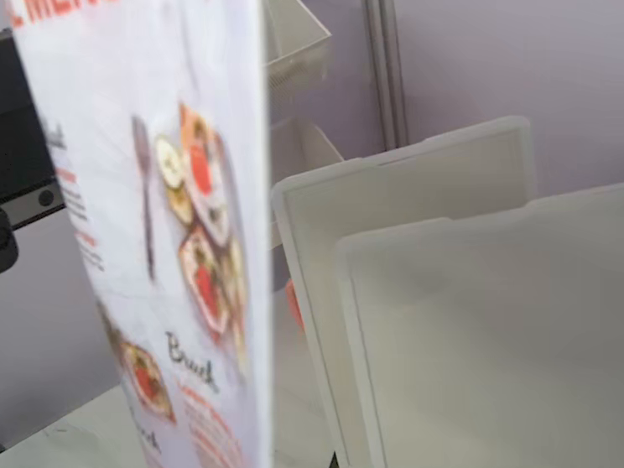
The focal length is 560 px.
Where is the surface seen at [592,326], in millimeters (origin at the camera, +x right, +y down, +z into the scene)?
(199, 62, 436)

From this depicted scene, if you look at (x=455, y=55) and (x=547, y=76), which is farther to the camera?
(x=455, y=55)

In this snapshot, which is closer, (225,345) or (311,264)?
(225,345)

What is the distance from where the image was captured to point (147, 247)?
96 mm

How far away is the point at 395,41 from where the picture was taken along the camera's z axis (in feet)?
2.690

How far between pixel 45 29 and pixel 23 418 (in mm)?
835

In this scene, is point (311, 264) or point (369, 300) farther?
point (311, 264)

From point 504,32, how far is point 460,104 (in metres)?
0.121

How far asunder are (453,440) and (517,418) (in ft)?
0.169

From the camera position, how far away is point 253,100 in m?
0.060

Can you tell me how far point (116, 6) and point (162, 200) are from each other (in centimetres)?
2.7

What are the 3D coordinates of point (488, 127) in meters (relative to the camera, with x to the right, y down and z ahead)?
(0.147, -0.085, 0.504)

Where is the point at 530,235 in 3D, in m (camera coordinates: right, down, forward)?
(0.150, 0.001, 0.418)

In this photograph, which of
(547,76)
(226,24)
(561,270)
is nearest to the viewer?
(226,24)

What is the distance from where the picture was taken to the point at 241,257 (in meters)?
0.071

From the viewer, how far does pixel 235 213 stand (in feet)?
0.230

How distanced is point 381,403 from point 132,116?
41.3 cm

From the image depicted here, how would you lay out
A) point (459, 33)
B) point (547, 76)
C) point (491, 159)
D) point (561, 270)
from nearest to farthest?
1. point (561, 270)
2. point (491, 159)
3. point (547, 76)
4. point (459, 33)

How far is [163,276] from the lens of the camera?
0.095 metres

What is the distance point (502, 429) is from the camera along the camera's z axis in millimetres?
465

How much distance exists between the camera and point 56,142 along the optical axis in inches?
4.32

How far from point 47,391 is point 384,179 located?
1.914 ft

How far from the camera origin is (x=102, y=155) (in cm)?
9.6
